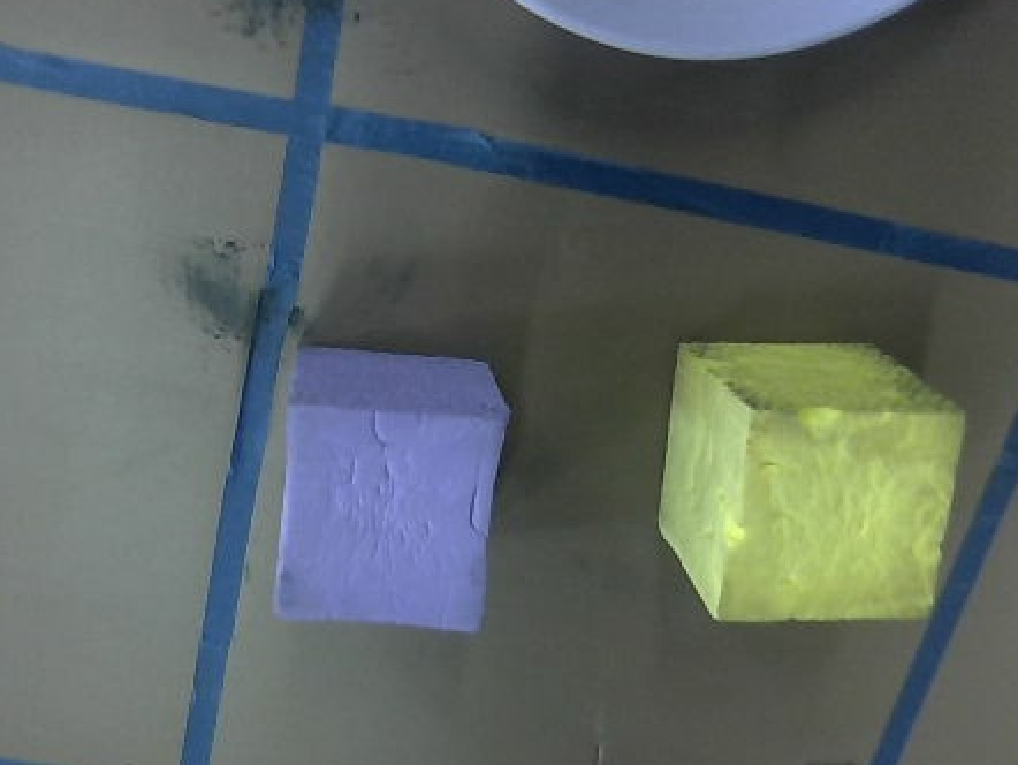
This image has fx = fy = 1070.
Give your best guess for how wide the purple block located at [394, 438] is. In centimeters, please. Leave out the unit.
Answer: 5.4
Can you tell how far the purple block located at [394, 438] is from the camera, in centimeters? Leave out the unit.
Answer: 27.2
